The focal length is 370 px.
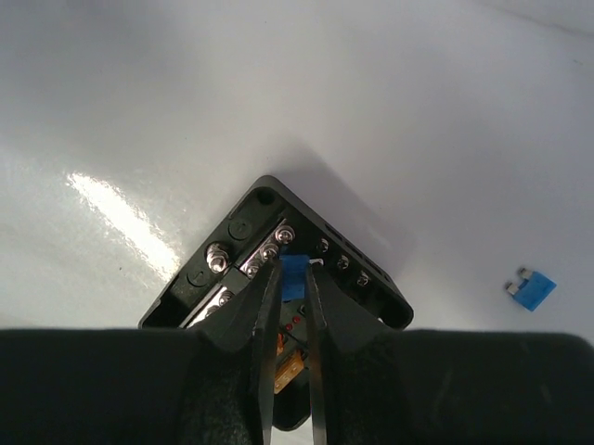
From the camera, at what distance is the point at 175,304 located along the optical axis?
15.9cm

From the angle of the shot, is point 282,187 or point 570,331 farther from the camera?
point 570,331

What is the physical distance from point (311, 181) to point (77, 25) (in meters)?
0.12

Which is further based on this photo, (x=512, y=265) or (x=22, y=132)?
(x=512, y=265)

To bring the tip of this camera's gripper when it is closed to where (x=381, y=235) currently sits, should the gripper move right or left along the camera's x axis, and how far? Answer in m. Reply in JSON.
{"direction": "right", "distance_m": 0.046}

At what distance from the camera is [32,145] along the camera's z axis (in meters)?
0.16

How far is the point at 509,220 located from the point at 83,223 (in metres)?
0.21

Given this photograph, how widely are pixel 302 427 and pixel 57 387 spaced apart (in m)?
0.21

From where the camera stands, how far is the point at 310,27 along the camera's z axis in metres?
0.15

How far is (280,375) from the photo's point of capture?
0.16 m

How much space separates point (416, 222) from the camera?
177 millimetres

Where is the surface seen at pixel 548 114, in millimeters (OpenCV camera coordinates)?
(113, -50, 165)

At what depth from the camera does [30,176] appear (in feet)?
0.54

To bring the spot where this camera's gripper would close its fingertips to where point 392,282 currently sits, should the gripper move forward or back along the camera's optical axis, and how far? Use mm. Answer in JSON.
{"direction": "forward", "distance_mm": 27}

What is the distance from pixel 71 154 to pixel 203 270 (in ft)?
0.26

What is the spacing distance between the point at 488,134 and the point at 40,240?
0.22 meters

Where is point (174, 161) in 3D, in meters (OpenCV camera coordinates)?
(-0.057, -0.029, 0.166)

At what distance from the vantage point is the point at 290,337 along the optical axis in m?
0.16

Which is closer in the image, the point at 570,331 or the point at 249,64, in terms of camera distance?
the point at 249,64

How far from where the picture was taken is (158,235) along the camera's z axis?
0.17 m

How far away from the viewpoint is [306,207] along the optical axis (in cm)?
16.8

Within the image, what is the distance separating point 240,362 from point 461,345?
1.08 inches

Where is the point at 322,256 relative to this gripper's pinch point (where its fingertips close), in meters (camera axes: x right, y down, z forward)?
(0.015, -0.005, 0.006)

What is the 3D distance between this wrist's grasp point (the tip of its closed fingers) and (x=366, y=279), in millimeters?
36

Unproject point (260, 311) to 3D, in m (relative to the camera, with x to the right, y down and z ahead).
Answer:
(-0.010, 0.022, 0.090)
